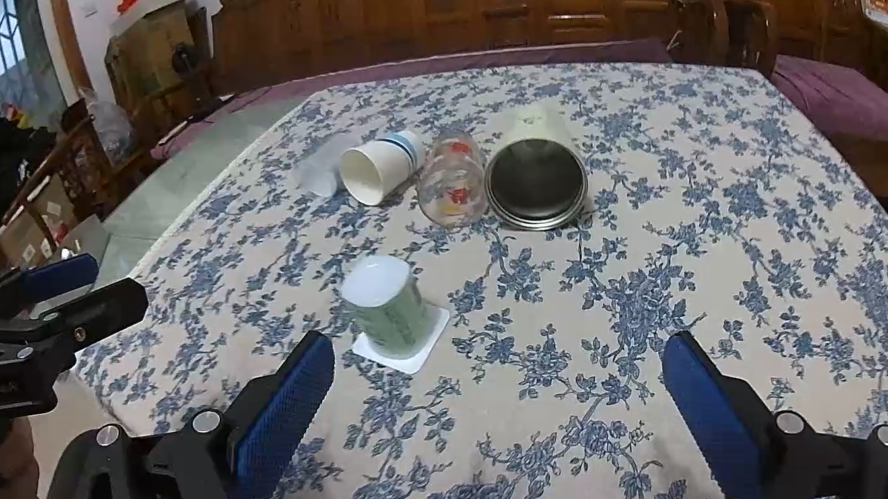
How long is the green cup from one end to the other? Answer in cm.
7.9

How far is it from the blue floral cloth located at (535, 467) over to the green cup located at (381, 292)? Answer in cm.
14.7

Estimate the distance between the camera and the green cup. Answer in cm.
25.6

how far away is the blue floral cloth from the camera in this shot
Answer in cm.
20.8

